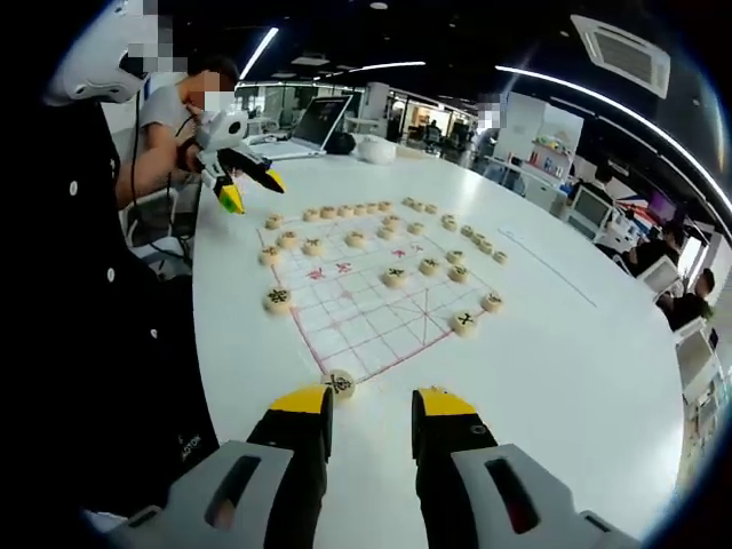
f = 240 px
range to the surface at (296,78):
168 in
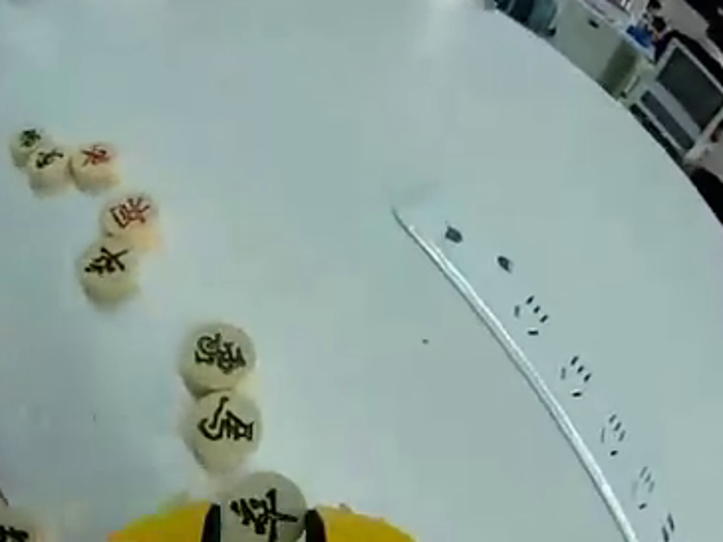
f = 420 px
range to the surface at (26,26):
10 in
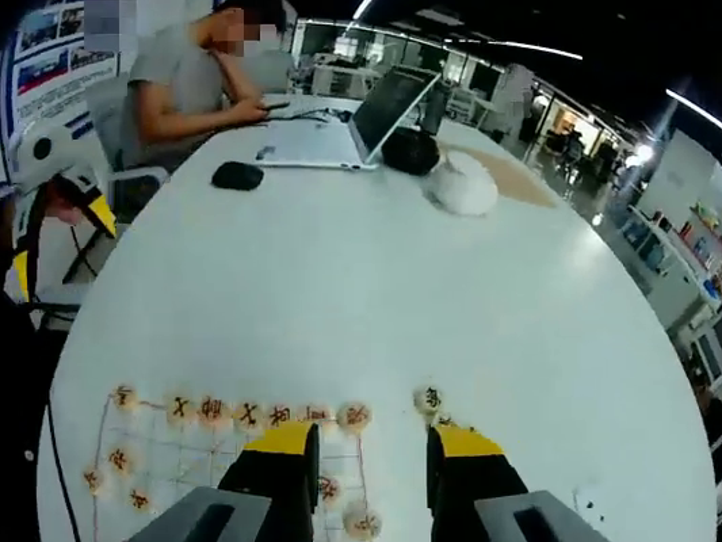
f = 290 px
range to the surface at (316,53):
169 in
